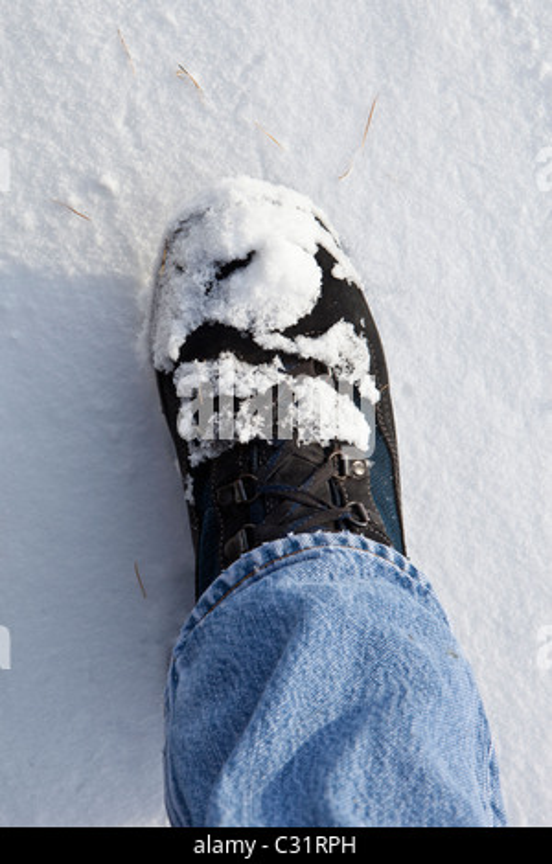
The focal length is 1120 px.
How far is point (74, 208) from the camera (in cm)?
56.6
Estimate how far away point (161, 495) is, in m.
0.574
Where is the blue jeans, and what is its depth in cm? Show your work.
Pixel: (324, 697)
Opposite edges: (173, 657), (490, 745)
Span in the image = sqrt((490 - 173)^2 + (745 - 657)^2) = 329 px
Physical span: about 13.1 cm
Distance from the camera = focal length * physical span / span in the image = 1120 * 13.1 / 329 = 44.6 cm
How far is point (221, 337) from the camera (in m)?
0.554
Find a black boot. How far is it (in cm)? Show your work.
Pixel: (273, 377)
Opposite edges: (232, 182), (302, 532)
Span in the image = sqrt((302 - 232)^2 + (532 - 182)^2) = 357 px
Physical span: about 17.6 cm
Distance from the camera = focal length * physical span / span in the image = 1120 * 17.6 / 357 = 55.2 cm
